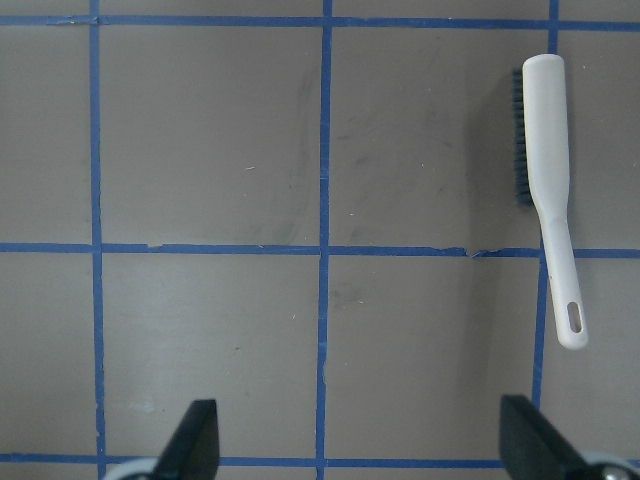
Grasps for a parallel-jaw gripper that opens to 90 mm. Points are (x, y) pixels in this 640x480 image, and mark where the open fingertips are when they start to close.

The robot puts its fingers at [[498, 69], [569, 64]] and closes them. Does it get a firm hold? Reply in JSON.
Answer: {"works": false, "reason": "off_balance"}

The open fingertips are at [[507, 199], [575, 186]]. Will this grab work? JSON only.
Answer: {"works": true}

